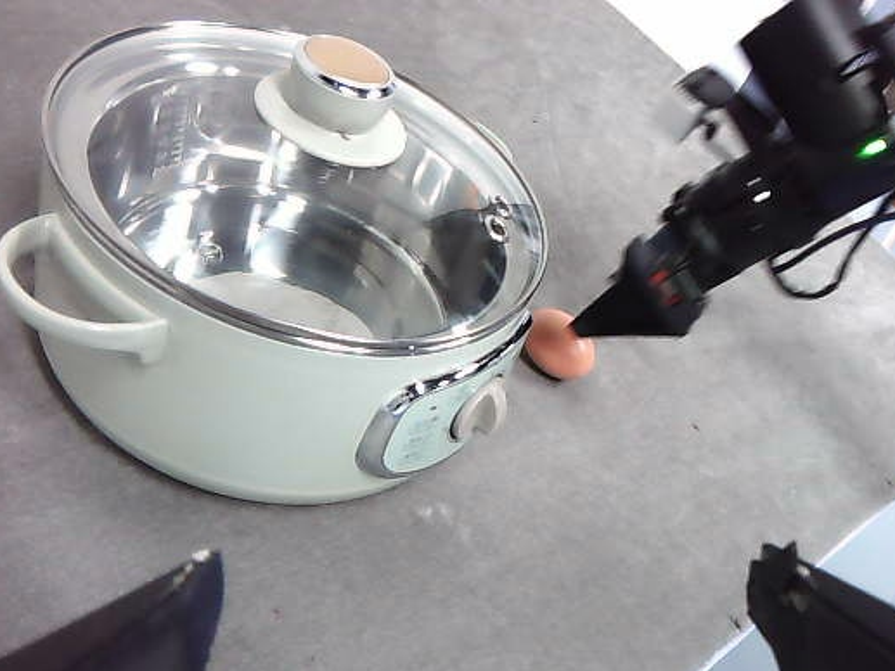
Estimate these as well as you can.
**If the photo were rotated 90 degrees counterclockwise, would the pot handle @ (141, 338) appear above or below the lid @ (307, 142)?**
below

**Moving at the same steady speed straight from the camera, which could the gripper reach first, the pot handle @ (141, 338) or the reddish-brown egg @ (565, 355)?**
the pot handle

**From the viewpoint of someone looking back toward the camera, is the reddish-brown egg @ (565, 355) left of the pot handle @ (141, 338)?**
yes

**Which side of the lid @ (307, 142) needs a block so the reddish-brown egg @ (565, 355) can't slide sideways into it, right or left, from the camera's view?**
right

